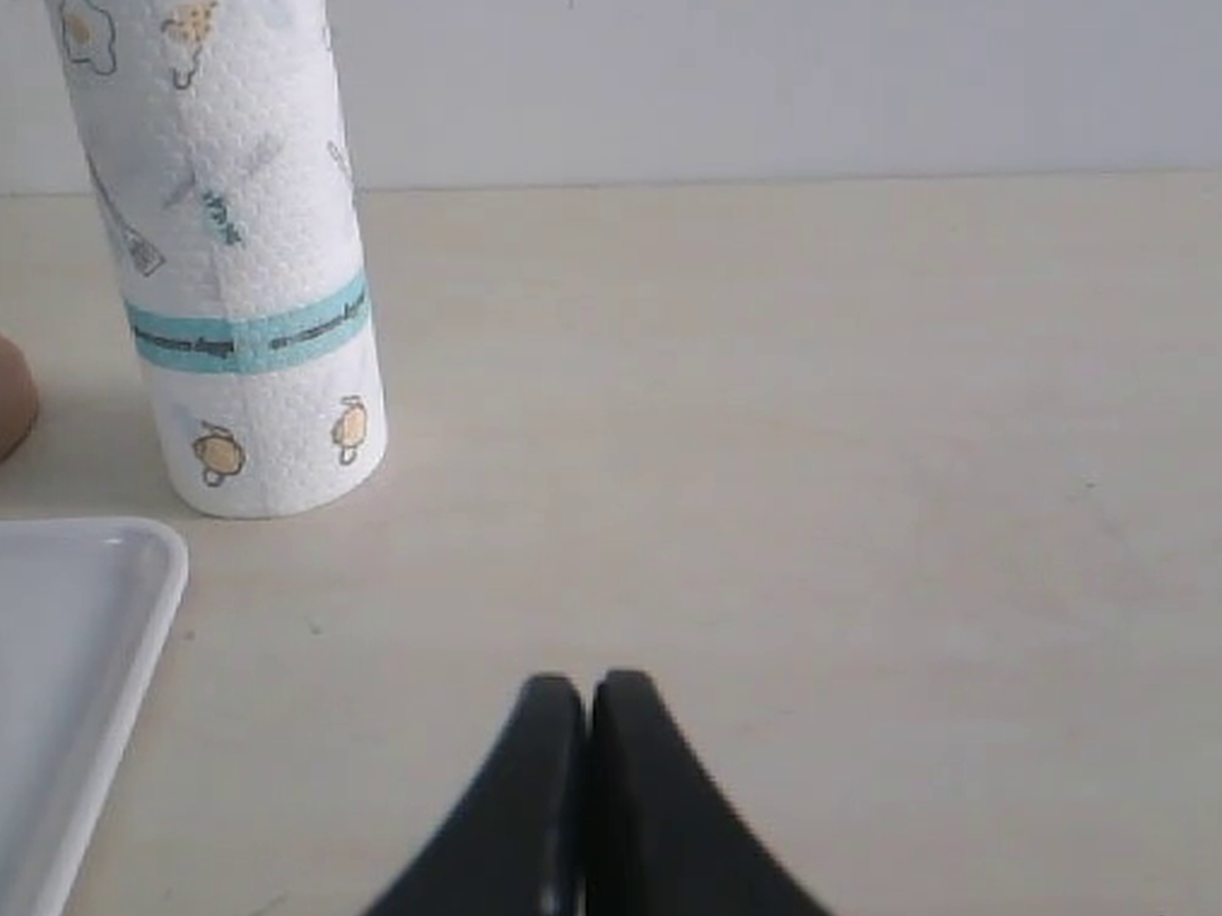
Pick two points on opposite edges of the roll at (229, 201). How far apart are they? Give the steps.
Physical size ~ 7.8 cm
Edge pixels: (102, 223), (352, 181)
Size in pixels = sqrt((352 - 102)**2 + (223 - 181)**2) = 254 px
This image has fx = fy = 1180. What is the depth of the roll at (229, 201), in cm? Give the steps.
Distance from the camera = focal length * physical size / size in pixels = 1180 * 7.8 / 254 = 36.2 cm
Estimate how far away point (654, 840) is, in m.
0.085
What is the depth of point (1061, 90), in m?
0.626
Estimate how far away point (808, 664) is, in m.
0.365
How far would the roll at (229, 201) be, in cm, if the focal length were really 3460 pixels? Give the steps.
Distance from the camera = focal length * physical size / size in pixels = 3460 * 7.8 / 254 = 106.3 cm
